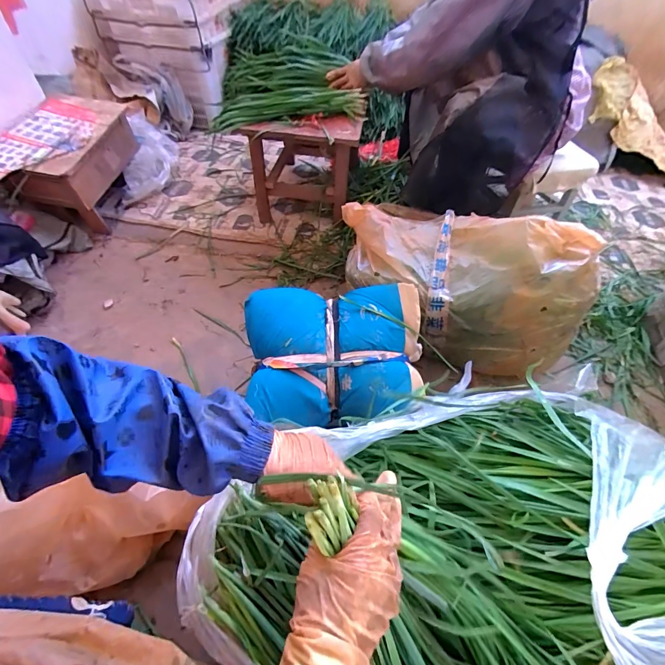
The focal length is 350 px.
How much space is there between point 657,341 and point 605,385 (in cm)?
19.7

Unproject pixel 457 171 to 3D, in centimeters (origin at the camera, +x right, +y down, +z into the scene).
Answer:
(35.0, -44.9, 97.3)

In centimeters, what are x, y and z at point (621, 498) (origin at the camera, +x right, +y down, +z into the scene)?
(27.3, 15.7, 32.9)

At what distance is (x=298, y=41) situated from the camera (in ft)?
3.854

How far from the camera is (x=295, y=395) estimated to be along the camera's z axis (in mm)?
633

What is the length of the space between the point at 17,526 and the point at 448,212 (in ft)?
3.246

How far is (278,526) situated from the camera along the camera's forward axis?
1.334ft

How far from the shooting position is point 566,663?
0.344m

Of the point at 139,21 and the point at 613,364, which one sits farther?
the point at 139,21

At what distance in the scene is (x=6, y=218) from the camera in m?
0.988

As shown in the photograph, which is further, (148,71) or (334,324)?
(148,71)

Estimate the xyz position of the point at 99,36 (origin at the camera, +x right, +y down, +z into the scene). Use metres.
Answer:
(-0.864, -1.101, 1.297)

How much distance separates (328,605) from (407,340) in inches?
19.83

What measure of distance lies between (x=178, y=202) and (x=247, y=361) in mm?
714

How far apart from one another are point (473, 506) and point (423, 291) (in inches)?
18.23

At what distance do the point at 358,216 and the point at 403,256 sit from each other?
0.185 meters

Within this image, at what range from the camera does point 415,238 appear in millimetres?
859

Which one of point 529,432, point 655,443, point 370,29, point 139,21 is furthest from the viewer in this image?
point 370,29

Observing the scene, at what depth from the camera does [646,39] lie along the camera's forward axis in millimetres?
1466

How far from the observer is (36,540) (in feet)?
1.694

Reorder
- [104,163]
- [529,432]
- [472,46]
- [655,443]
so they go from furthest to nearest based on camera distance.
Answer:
[104,163] → [472,46] → [529,432] → [655,443]

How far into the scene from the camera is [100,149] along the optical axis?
41.51 inches

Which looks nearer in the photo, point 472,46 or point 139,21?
point 472,46
